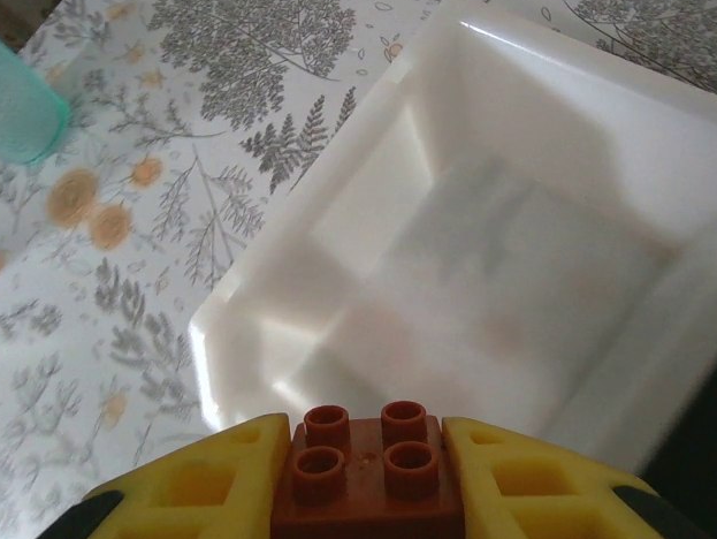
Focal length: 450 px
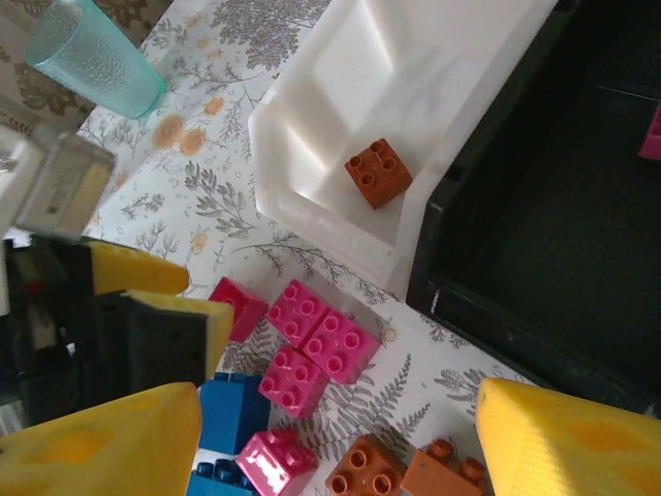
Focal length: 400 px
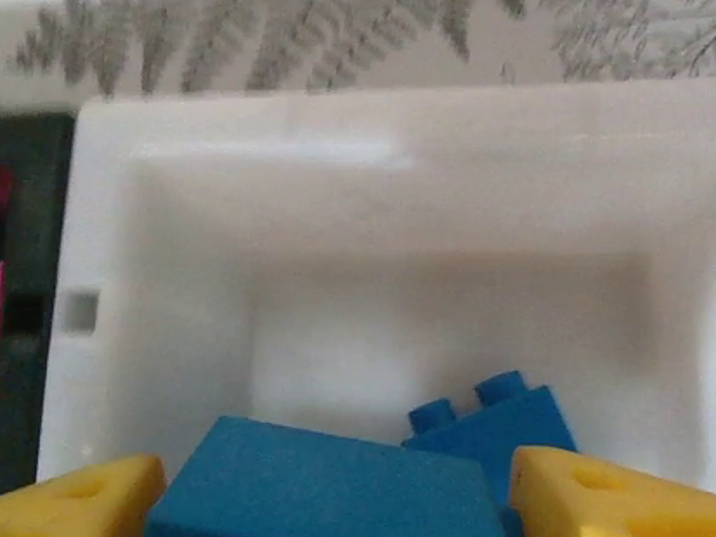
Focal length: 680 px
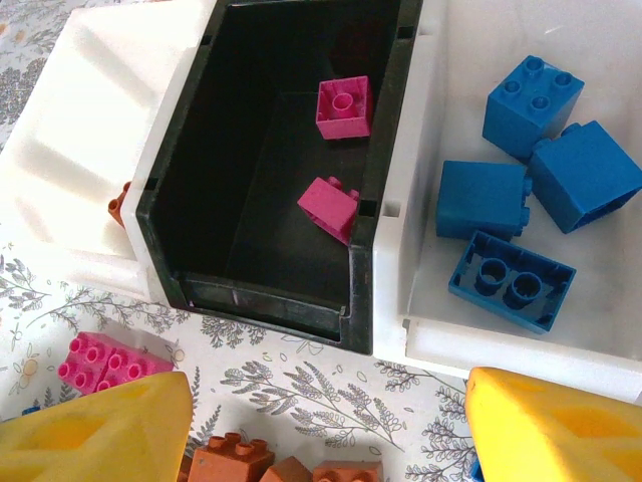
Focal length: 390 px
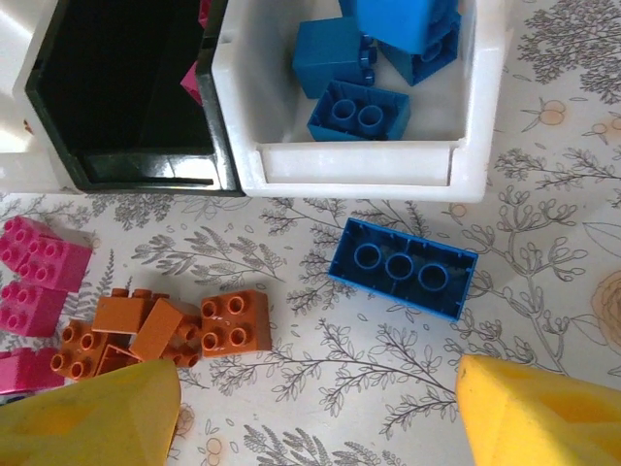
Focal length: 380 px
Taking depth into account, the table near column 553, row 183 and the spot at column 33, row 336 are 12.6 inches apart.
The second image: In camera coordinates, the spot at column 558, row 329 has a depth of 7.9 inches.
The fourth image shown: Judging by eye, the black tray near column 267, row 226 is 10.1 inches from the camera.
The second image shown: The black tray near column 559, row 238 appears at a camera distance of 8.5 inches.
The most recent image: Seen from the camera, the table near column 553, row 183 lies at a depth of 7.5 inches.
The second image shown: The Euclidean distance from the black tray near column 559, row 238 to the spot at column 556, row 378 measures 3.2 inches.
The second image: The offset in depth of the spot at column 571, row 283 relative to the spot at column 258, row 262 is -3.5 inches.
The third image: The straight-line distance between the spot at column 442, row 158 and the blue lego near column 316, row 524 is 2.5 inches.
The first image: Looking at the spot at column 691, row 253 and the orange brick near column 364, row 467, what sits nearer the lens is the orange brick near column 364, row 467.
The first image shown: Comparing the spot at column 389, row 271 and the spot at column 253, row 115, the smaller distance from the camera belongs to the spot at column 389, row 271.
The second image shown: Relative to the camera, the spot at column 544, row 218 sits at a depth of 8.7 inches.
